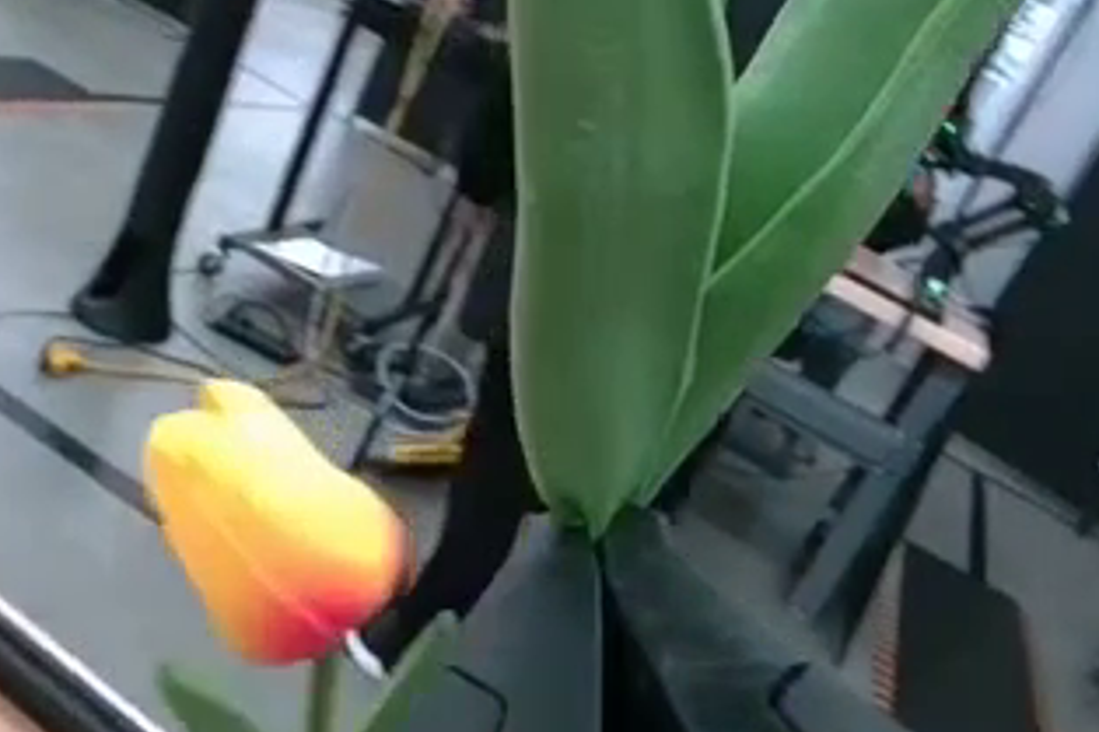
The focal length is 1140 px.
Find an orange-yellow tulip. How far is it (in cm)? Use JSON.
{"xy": [292, 544], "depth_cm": 16.9}
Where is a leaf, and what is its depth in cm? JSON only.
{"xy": [617, 8], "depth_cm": 9.4}
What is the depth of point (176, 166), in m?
2.81
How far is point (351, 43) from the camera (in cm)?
355.3
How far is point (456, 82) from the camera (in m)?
2.98
